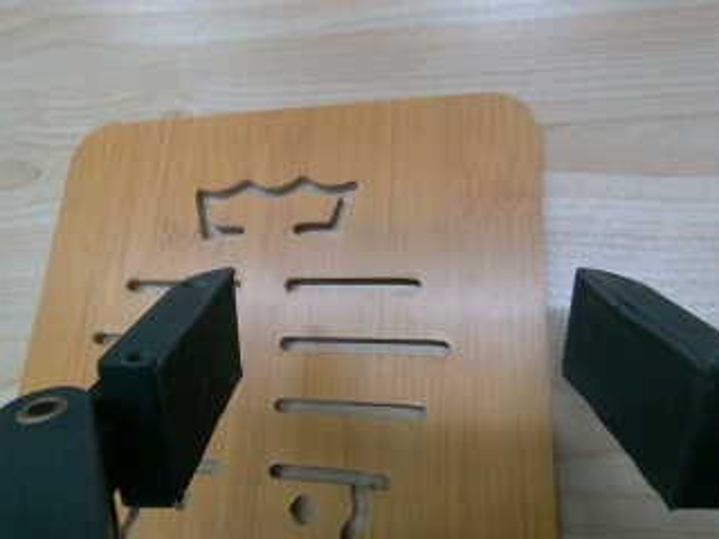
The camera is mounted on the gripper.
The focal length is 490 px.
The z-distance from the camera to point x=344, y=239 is 12.8 centimeters.
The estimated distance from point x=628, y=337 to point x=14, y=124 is 19.7 centimeters.
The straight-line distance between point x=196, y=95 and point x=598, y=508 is 15.6 centimeters.
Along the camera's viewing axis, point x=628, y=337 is 7.4 centimeters out.
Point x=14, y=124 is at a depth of 16.9 centimeters.
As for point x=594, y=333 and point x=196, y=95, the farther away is point x=196, y=95.
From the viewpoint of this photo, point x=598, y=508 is 10.1 centimeters away.
